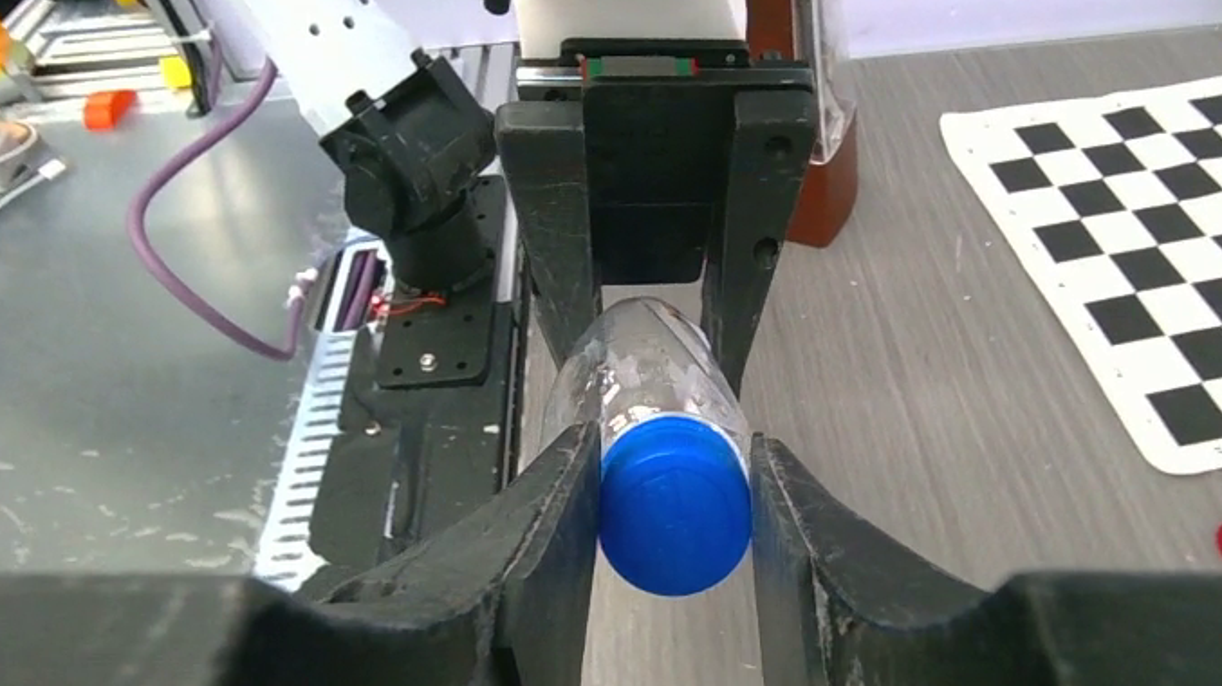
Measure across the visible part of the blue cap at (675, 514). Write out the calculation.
Actual span: about 3.4 cm
Endpoints: (675, 417), (675, 596)
Span in the image = 596 - 417 = 179 px
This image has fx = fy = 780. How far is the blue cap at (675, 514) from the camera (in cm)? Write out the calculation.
Depth = focal length * actual span / span in the image = 780 * 3.4 / 179 = 14.8 cm
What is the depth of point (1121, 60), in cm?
66.2
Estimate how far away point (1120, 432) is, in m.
0.435
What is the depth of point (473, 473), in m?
0.444
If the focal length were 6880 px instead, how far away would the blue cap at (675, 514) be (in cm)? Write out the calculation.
Depth = focal length * actual span / span in the image = 6880 * 3.4 / 179 = 130.7 cm
